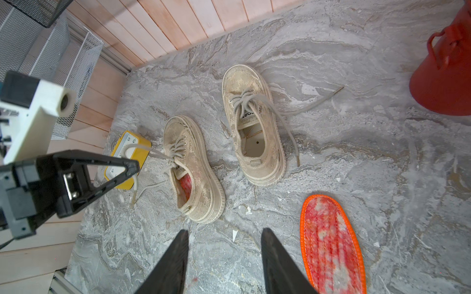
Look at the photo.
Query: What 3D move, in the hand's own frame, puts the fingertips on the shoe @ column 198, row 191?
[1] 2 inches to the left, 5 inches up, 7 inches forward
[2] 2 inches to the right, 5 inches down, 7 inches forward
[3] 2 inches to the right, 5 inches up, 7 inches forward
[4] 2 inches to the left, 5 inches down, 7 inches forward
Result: 4
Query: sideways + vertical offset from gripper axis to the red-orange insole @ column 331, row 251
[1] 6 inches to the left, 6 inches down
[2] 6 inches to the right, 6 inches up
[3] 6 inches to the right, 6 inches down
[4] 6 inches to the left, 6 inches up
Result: 3
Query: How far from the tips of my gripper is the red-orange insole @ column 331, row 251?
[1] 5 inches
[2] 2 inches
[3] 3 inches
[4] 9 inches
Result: 4
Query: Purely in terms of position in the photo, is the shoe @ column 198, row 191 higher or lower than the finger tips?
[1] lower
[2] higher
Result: 2
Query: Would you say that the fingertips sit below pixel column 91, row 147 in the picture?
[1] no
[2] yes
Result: 2
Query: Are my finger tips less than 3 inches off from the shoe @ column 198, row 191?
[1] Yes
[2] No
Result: 2
